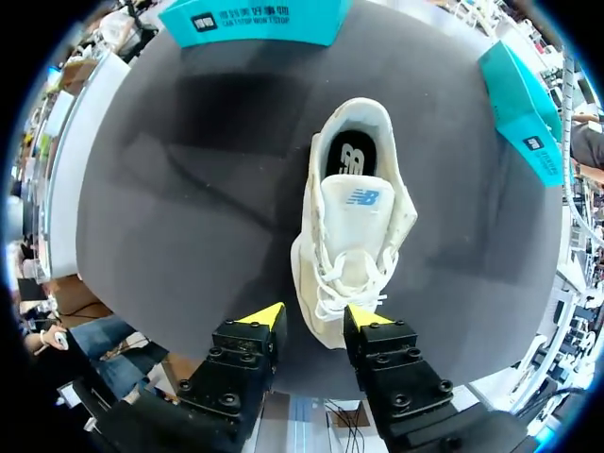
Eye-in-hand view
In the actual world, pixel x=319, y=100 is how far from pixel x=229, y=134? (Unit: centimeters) Approximately 14.4 cm
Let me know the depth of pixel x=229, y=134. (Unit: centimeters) Approximately 25.1 cm
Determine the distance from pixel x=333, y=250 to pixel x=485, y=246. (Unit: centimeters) Approximately 33.1 cm
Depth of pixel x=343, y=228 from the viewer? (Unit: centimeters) Approximately 17.0 cm
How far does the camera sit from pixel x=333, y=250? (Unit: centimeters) Approximately 17.8 cm
